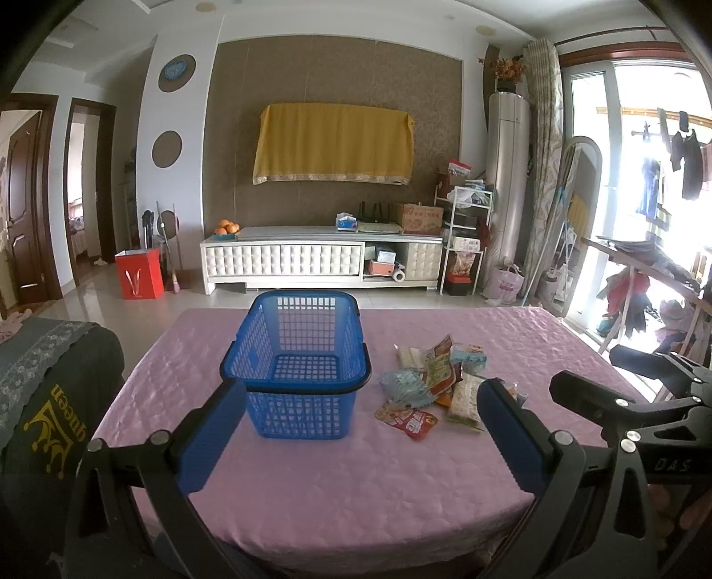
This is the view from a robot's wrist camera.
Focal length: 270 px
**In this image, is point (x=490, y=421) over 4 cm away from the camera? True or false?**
True

